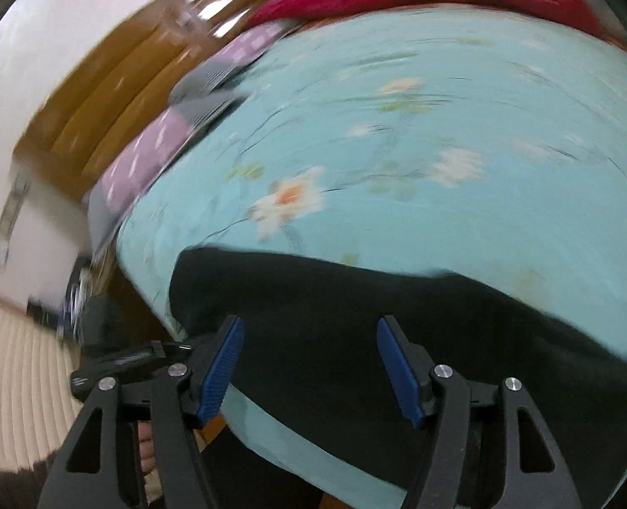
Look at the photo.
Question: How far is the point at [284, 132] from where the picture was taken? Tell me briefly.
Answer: The point at [284, 132] has a depth from the camera of 39.0 centimeters.

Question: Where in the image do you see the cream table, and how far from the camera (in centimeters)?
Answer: I can't spot any cream table.

